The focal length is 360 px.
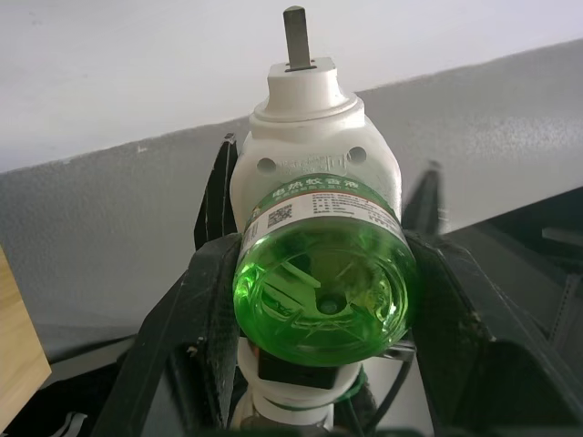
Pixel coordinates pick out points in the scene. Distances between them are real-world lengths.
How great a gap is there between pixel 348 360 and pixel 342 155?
53 millimetres

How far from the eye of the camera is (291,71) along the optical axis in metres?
0.100

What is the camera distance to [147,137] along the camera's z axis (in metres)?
0.615

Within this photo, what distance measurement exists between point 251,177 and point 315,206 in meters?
0.030

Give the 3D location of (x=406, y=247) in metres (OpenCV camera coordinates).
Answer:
(0.024, 0.007, 0.077)

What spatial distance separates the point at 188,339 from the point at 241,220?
0.053 metres

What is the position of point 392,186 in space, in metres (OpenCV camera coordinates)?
(0.029, -0.008, 0.103)

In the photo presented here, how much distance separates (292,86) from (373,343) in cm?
6.7

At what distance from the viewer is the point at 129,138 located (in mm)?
591

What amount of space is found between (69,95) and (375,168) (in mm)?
337

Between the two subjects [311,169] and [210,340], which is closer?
[210,340]

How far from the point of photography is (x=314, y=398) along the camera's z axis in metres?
0.158

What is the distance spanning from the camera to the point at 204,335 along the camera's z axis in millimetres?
61

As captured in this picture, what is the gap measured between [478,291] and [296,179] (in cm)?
4.8

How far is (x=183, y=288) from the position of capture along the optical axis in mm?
72

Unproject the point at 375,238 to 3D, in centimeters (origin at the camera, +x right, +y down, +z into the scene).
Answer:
(1.7, 0.5, 7.3)

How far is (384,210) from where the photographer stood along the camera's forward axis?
84 mm

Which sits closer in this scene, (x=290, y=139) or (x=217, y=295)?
(x=217, y=295)

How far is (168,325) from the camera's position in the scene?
0.064 meters

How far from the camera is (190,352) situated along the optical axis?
0.061 m

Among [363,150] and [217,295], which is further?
[363,150]
